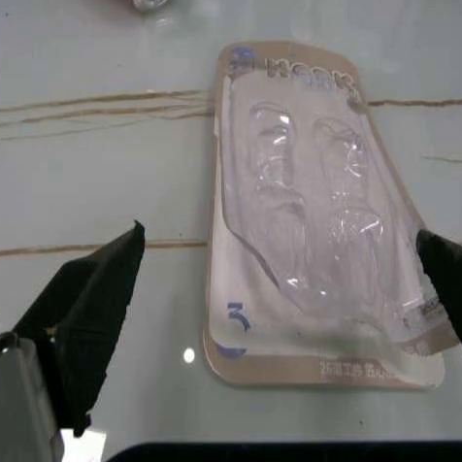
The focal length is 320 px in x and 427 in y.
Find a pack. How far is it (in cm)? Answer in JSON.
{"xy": [313, 209], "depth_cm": 17.1}
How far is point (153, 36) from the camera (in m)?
0.23
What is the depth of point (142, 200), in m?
0.16
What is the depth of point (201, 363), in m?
0.13
